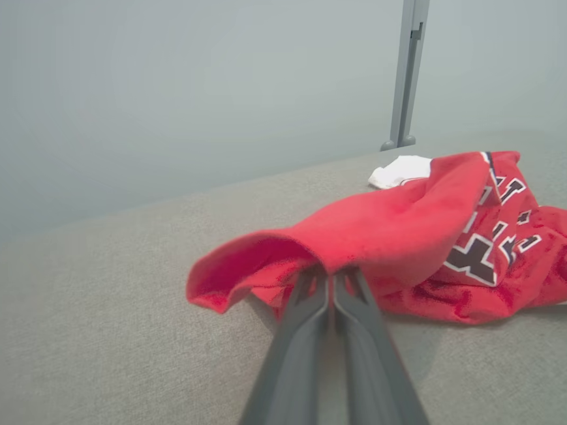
Give me the range from the camera to the surface at [481, 248]. A rough figure will do. Answer in a sentence. It's roughly 202 millimetres from the lens.
Tell me how far into the scene the surface at [483, 54] sits, measured from the camera. A rough figure will do. Tell me briefly. Close to 769 millimetres.
Does the camera see the surface at [439, 111] at a greater distance than the surface at [61, 289]? Yes
